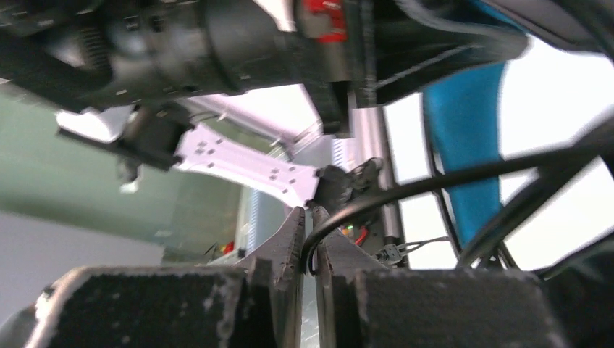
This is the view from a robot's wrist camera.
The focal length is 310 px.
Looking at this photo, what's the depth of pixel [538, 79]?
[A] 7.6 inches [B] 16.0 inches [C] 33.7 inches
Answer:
B
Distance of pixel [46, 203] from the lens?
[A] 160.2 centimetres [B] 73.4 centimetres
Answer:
A
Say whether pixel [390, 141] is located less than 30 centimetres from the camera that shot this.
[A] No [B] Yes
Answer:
A
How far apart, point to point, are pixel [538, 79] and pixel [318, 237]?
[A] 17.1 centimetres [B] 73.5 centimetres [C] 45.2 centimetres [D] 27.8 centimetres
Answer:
C
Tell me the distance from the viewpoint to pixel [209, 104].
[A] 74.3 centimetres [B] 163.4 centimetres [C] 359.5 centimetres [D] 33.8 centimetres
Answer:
A
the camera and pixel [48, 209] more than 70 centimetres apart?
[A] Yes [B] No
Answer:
A
